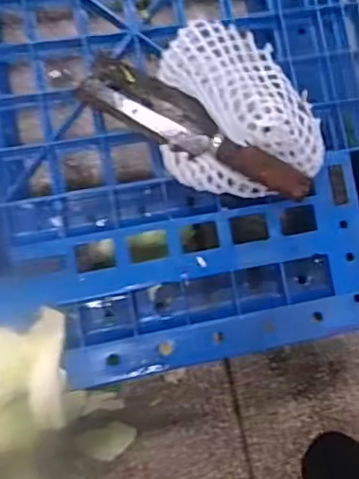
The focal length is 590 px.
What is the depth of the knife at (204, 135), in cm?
58.5
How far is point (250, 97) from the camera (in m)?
0.52
